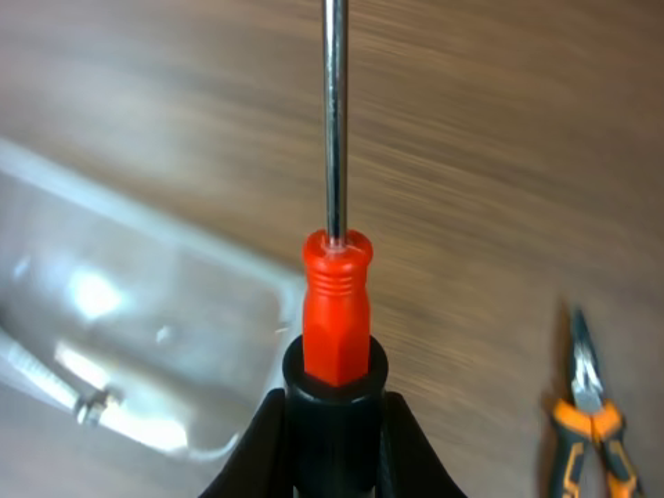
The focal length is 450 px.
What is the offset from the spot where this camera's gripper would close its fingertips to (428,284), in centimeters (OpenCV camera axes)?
(6.2, -1.1, 19.9)

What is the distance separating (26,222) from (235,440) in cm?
21.8

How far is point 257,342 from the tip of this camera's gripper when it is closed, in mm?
223

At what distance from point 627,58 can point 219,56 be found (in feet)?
0.856

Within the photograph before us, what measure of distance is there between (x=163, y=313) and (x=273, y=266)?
86 millimetres

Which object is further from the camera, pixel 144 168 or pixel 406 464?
pixel 144 168

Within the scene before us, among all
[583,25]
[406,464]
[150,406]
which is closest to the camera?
[406,464]

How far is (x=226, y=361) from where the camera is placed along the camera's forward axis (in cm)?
31.3

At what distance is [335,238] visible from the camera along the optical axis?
0.240 feet

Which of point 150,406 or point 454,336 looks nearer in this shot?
point 454,336

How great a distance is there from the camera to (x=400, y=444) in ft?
0.214

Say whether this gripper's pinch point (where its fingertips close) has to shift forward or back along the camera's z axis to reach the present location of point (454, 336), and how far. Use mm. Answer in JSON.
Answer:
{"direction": "forward", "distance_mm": 199}

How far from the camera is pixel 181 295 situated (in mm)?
314

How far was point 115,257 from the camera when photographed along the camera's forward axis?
31.9 cm

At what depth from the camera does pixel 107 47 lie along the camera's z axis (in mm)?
312

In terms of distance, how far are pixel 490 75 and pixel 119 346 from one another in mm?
313

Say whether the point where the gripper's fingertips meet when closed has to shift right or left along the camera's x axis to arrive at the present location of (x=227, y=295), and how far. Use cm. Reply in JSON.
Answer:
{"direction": "left", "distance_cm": 7.3}

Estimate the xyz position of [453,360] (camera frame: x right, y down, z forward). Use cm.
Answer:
(8.0, 7.3, 29.5)

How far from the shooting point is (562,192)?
0.281 meters

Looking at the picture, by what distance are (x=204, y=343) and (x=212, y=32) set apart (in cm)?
21.4

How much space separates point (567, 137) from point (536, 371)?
15.1cm

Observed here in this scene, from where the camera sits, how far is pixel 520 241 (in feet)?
0.937

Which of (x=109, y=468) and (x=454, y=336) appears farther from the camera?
(x=109, y=468)

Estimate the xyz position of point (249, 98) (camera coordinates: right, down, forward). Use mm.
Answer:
(-55, -101, 302)

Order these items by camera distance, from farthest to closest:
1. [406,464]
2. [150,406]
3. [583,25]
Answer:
[150,406]
[583,25]
[406,464]

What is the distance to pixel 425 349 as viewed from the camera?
0.297 meters

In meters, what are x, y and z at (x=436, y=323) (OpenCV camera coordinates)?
(0.069, 0.049, 0.295)
